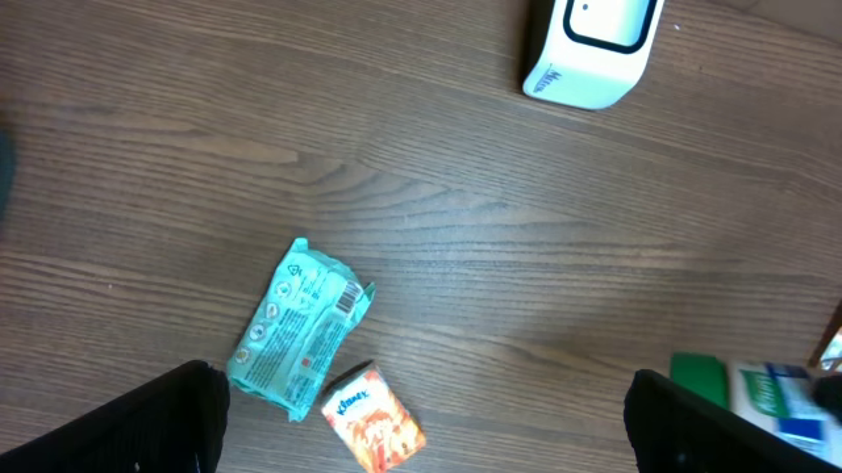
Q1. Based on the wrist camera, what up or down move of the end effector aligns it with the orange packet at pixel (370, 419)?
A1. 19.8 centimeters down.

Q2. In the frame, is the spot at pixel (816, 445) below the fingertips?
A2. Yes.

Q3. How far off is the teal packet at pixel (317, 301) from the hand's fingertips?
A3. 25.2 centimeters.

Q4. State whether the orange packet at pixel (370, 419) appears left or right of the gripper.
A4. Left.

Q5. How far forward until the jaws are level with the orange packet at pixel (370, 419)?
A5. 16.2 centimeters.

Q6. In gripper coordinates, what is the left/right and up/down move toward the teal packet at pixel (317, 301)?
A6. 8.1 centimeters left and 11.9 centimeters down.

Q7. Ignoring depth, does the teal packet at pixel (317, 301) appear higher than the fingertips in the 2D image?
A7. Yes.

